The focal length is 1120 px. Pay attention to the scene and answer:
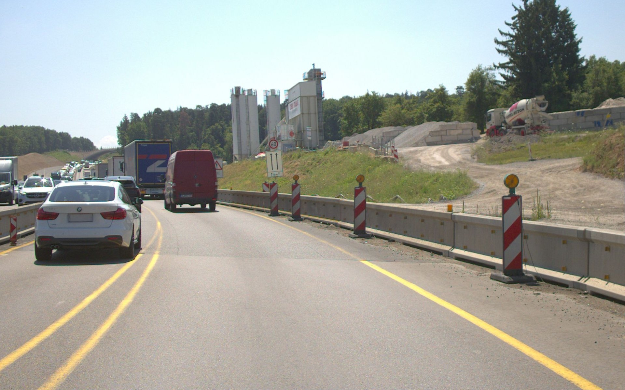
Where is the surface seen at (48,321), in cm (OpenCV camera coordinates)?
(-284, 140, 1209)

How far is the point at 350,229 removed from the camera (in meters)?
29.8

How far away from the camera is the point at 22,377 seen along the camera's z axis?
862 centimetres

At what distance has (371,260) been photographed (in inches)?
788

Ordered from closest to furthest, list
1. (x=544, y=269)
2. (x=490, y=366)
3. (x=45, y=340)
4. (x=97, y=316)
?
(x=490, y=366)
(x=45, y=340)
(x=97, y=316)
(x=544, y=269)

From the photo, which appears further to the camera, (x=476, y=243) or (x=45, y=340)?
(x=476, y=243)

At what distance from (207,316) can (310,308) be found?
1343mm

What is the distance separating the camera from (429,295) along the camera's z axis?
14.2m

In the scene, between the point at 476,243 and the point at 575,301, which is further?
the point at 476,243

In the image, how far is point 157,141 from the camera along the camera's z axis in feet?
252

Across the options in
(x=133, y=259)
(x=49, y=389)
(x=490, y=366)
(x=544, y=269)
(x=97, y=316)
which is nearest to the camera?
(x=49, y=389)

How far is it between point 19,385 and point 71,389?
38 centimetres

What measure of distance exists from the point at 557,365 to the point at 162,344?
3.55m

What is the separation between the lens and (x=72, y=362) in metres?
9.22

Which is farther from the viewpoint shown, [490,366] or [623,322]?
[623,322]

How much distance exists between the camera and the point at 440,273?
17.2m

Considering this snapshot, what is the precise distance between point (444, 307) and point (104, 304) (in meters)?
4.12

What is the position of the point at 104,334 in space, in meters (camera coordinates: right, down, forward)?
(-2.02, 1.40, 10.95)

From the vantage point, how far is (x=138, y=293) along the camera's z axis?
14.9m

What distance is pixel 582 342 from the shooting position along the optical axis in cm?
1008

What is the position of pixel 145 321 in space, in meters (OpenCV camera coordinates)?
(-1.78, 1.40, 12.01)

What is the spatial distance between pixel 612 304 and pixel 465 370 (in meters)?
4.66

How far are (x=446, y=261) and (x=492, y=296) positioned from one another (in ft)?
17.4
